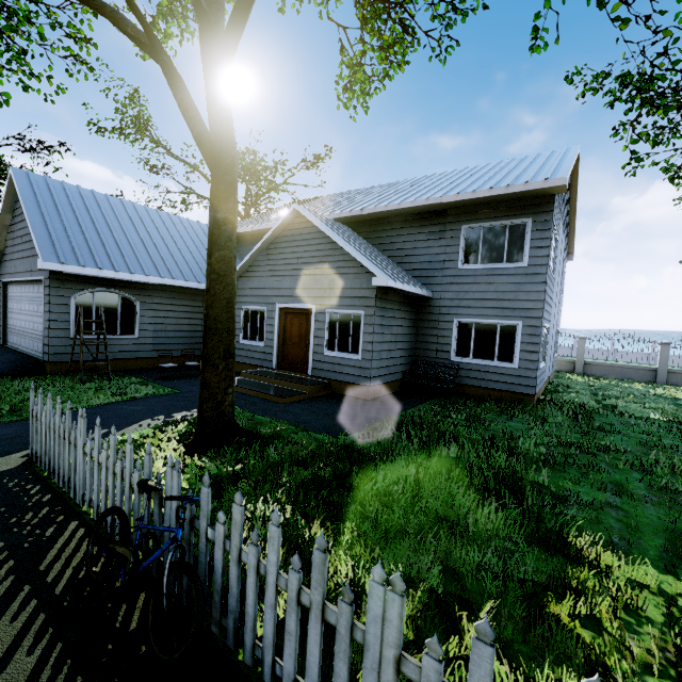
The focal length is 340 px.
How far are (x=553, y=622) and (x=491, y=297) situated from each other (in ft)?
30.1

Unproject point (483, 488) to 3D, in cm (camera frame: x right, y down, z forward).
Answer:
(184, 191, 441)

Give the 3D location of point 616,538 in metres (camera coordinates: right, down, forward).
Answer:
(3.05, 2.19, 3.77)

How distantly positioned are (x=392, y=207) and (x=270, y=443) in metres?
9.19

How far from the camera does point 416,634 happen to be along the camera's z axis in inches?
101

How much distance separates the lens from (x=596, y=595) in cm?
292

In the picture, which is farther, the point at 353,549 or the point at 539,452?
the point at 539,452

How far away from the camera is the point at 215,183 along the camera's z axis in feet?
18.5

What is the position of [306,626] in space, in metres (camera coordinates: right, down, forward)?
(-0.27, 2.18, 2.61)

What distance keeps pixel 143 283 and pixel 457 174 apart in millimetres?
13240

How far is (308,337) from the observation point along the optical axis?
10953 millimetres

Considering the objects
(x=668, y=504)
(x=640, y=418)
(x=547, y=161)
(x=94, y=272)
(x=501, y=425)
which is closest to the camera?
(x=668, y=504)

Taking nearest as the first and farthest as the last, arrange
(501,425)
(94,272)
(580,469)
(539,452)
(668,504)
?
1. (668,504)
2. (580,469)
3. (539,452)
4. (501,425)
5. (94,272)

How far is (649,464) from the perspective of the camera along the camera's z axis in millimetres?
6066

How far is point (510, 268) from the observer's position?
403 inches

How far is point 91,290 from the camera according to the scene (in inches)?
431

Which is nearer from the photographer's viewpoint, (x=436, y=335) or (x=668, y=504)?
(x=668, y=504)

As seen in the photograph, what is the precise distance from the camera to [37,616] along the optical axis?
2566mm

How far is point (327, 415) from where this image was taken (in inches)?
316

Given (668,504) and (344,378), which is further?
(344,378)

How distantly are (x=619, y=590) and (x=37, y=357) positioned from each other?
14526 millimetres

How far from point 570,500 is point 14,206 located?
18.0 meters

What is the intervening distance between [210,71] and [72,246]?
8.15 meters
